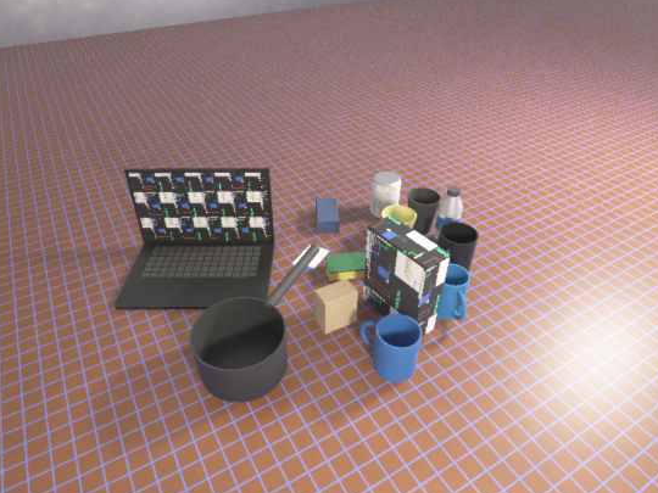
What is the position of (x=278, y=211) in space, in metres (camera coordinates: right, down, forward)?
(-0.141, -0.098, 1.265)

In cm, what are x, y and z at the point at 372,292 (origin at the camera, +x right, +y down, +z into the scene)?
(9.1, 9.7, 95.7)

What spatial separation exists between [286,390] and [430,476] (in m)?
0.277

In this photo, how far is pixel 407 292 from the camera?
855 millimetres

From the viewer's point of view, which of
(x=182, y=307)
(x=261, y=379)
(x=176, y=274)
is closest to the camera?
(x=261, y=379)

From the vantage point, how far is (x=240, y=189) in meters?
1.050

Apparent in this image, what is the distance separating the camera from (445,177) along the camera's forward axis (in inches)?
55.72

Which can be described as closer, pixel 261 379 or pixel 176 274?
pixel 261 379

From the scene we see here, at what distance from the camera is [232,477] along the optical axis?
0.697 m

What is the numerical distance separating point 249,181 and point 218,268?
21.3 centimetres

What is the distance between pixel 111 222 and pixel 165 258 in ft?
0.843

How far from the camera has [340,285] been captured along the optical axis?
907 millimetres

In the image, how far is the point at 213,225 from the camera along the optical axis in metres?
1.104

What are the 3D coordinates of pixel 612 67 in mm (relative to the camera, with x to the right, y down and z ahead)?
(1381, -874, 2246)

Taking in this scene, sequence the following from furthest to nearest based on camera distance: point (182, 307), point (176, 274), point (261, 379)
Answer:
point (176, 274) > point (182, 307) > point (261, 379)

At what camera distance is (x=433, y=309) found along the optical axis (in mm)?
885

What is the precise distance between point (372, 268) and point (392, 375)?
0.215m

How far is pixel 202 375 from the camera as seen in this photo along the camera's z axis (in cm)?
78.6

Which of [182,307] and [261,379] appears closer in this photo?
[261,379]

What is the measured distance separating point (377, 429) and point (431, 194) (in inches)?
24.59

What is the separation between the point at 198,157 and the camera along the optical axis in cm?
151.0

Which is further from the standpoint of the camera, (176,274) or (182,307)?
(176,274)

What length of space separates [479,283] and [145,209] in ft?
2.623
